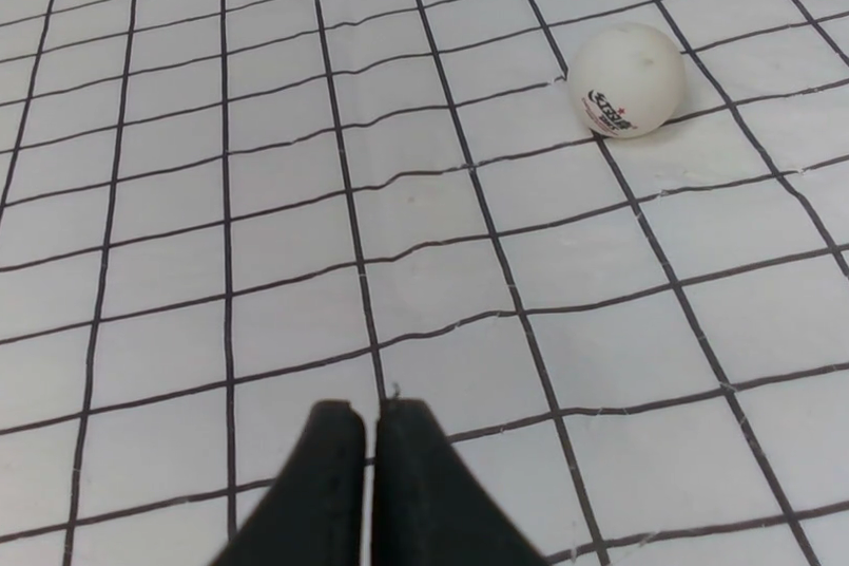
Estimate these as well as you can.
What's the minimum gripper opening that fits around the lone table tennis ball?

~0.039 metres

How far does the camera sit from the lone table tennis ball?

~0.320 metres

